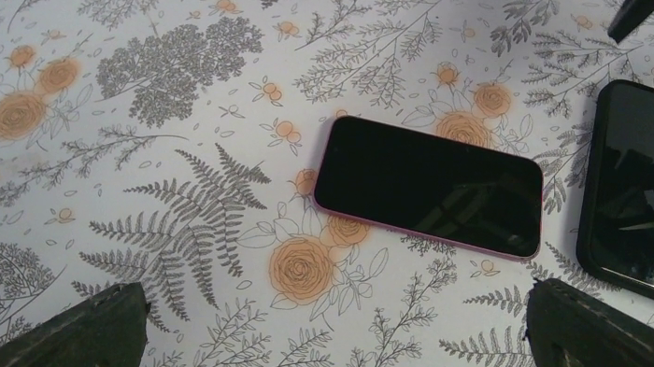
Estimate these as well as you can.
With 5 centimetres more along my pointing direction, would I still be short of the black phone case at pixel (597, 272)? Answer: Yes
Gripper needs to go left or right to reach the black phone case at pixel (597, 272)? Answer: right
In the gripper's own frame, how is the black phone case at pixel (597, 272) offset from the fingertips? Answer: Right by 16.1 centimetres / down by 9.4 centimetres / forward by 12.3 centimetres
